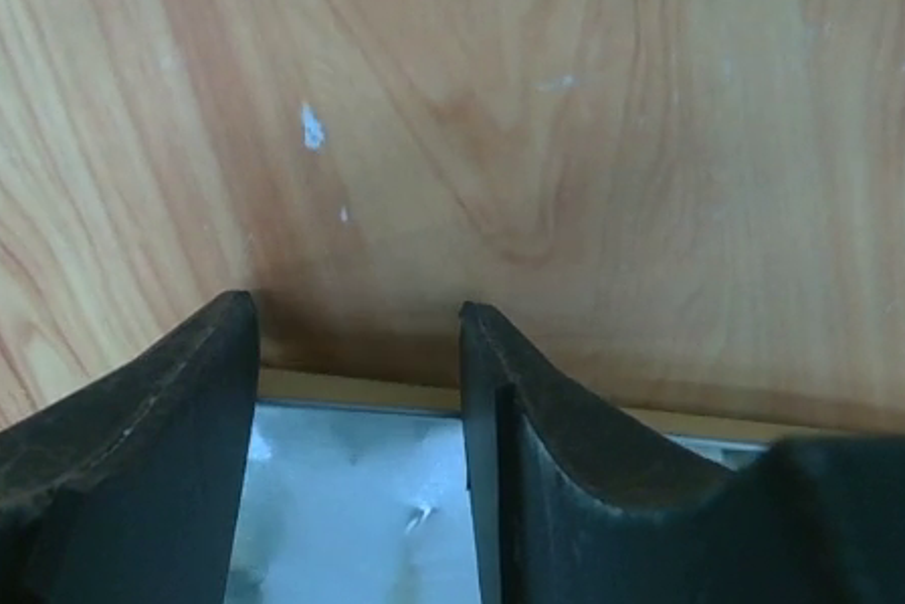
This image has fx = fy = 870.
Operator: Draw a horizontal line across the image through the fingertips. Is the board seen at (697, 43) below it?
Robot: no
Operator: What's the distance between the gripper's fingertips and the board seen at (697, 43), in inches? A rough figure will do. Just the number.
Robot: 3
